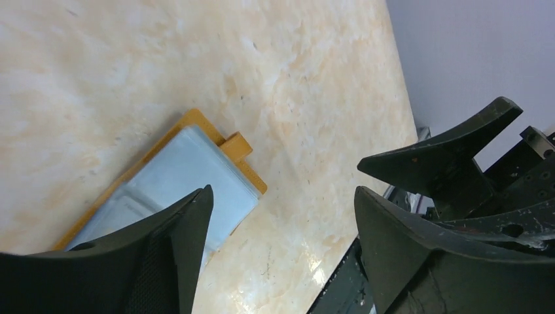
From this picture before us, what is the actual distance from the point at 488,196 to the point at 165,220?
218 mm

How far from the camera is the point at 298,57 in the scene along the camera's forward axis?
1.129 feet

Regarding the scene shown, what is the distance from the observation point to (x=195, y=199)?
120mm

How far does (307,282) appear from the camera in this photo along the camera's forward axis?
0.347 metres

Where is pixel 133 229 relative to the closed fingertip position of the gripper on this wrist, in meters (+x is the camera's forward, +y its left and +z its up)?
(-0.061, 0.047, -0.004)

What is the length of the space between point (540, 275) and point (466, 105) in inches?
26.30

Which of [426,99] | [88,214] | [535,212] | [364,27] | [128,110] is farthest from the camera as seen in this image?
[426,99]

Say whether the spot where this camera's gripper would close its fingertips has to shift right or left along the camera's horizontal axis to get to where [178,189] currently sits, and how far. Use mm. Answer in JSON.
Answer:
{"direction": "left", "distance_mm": 77}

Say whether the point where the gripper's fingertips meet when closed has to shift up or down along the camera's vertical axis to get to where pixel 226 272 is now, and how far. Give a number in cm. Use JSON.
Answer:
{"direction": "down", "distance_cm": 8.8}

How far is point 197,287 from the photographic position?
24.1cm

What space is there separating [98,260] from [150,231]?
1.15 inches

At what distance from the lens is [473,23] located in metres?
0.514

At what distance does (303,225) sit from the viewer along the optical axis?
0.343 metres

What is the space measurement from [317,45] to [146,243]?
354 mm

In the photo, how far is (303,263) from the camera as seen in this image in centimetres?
34.1

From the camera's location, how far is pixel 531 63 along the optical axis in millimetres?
497

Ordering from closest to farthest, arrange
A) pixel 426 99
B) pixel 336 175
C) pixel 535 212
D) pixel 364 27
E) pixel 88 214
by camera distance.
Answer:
pixel 535 212
pixel 88 214
pixel 336 175
pixel 364 27
pixel 426 99

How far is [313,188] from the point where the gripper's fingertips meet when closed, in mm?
216

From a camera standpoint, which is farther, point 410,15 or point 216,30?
point 410,15

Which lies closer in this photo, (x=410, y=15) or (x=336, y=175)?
(x=336, y=175)

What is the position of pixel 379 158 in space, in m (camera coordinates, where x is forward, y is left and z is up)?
(0.239, -0.082, -0.001)

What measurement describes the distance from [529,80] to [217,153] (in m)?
0.596

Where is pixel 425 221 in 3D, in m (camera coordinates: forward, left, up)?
(0.098, -0.050, -0.023)

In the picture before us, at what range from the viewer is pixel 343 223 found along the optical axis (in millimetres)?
407

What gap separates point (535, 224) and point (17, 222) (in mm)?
284

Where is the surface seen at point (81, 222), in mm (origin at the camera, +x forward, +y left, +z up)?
(183, 131, -43)

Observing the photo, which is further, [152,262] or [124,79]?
[124,79]
